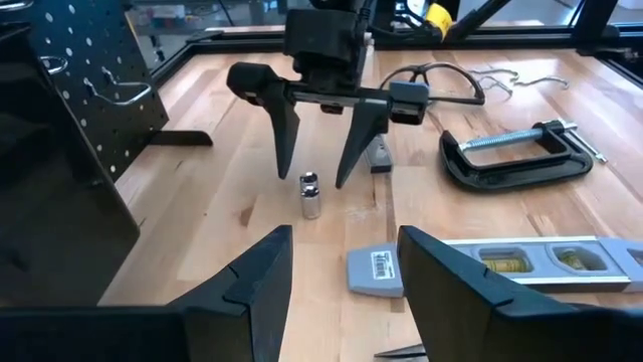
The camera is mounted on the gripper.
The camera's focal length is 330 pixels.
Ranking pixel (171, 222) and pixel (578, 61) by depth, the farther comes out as pixel (578, 61).
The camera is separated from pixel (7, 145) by 134 mm.
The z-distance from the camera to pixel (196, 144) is 399 mm.
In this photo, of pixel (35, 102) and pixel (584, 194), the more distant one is pixel (584, 194).
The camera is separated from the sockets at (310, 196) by 286 mm.
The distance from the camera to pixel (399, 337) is 214 mm.
